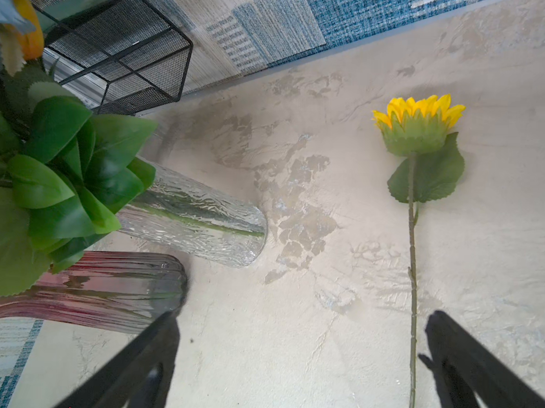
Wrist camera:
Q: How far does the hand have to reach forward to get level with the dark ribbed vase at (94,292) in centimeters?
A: 15.5cm
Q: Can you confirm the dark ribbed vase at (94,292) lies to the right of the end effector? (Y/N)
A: N
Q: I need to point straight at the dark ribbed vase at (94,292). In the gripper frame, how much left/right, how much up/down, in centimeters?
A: left 24.3cm and down 15.8cm
